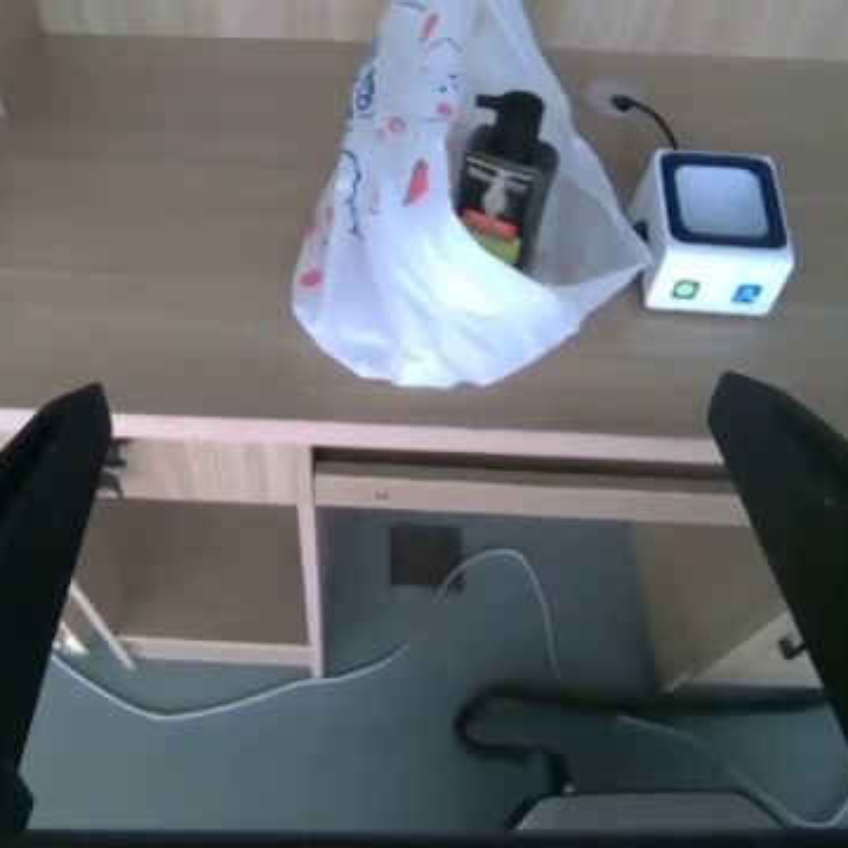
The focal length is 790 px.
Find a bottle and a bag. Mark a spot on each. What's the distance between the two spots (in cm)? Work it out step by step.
Bottle: pixel (509, 163), depth: about 53.3 cm
Bag: pixel (415, 307), depth: about 48.9 cm
Gap in the image plane: about 12.7 cm
Depth gap = 53.3 - 48.9 = 4.4 cm
Straight-line distance = sqrt(gap in the image plane^2 + depth gap^2) = sqrt(12.7^2 + 4.4^2) = 13.4 cm
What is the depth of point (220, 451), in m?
0.585
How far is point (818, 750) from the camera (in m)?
1.086
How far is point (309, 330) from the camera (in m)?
0.535
